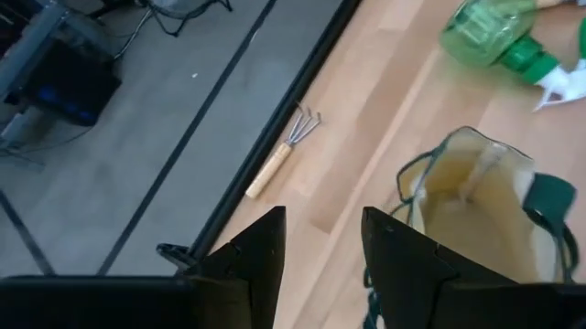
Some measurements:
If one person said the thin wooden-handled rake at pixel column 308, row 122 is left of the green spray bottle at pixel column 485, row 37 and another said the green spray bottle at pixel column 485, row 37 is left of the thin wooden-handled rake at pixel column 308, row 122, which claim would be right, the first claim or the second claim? the first claim
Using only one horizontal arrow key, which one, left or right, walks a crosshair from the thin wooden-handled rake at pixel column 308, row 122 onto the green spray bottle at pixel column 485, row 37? right
